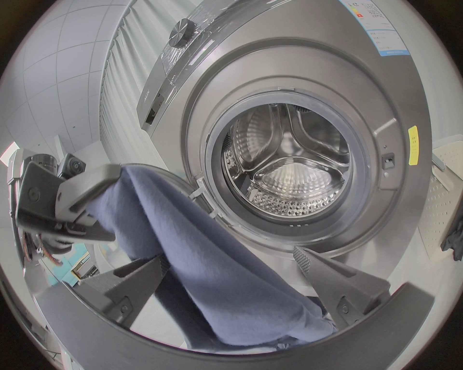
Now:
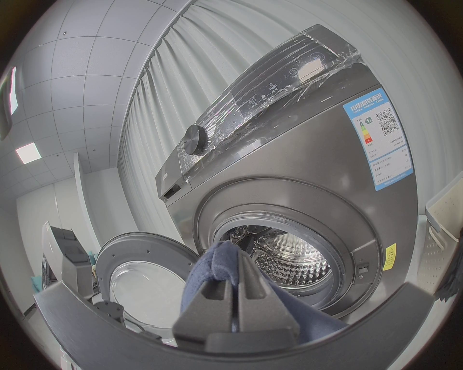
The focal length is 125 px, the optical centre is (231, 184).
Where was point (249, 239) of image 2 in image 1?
[244, 176]
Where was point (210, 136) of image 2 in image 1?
[199, 24]
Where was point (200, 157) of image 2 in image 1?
[188, 45]
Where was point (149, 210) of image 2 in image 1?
hidden
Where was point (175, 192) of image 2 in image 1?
[158, 109]
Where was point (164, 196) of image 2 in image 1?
[146, 123]
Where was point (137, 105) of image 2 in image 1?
[113, 66]
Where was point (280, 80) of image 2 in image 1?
out of view
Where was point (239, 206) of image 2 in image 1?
[235, 90]
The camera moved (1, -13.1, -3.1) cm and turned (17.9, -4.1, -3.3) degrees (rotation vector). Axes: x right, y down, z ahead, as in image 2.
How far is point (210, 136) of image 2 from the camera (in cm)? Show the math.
Same point in image 1: (199, 24)
Lens distortion: too large to triangulate
Depth ≈ 21.3 cm
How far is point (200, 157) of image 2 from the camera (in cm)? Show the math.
Same point in image 1: (188, 45)
Lens distortion: too large to triangulate
Depth ≈ 23.3 cm
